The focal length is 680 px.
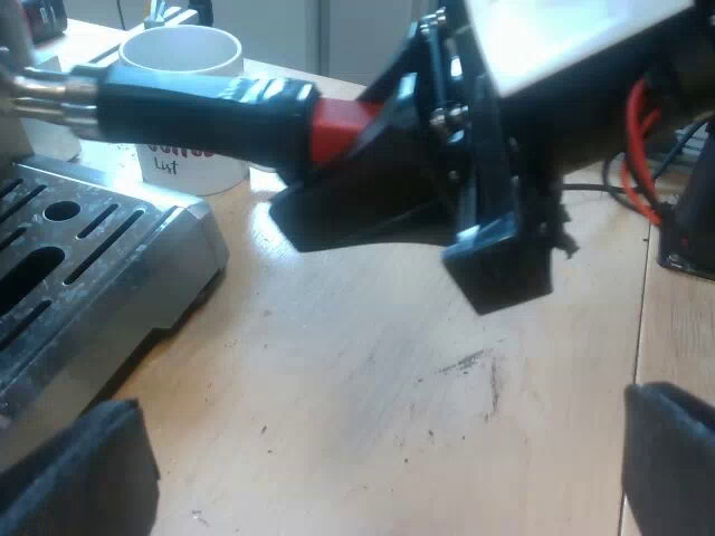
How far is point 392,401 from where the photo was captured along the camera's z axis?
1.194 feet

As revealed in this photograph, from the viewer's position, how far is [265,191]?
509mm

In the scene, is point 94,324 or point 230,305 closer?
point 94,324

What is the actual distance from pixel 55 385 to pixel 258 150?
15.5cm

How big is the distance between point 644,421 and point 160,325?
0.982 feet

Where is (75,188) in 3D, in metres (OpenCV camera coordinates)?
(-0.169, -0.056, 0.397)

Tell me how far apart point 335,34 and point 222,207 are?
0.528 m

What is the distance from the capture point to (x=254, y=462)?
0.330m

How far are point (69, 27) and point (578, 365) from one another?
0.622m

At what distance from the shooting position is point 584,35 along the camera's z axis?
177 millimetres

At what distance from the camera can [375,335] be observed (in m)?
0.401

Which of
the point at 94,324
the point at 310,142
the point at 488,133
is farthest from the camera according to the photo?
the point at 94,324

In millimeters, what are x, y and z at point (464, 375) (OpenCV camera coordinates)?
(55, 51, 381)

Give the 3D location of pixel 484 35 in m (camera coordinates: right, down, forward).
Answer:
(0.033, -0.071, 0.193)

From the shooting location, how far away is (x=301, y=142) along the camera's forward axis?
224 millimetres

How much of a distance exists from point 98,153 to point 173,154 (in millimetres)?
100

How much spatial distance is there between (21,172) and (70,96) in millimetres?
196

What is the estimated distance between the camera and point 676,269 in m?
0.463

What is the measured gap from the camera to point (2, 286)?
0.335 metres

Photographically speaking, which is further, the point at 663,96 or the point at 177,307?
the point at 177,307

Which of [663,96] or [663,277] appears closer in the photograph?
[663,96]

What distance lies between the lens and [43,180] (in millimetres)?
401

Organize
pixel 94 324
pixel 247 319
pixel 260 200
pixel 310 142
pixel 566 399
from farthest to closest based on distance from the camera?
pixel 260 200, pixel 247 319, pixel 566 399, pixel 94 324, pixel 310 142
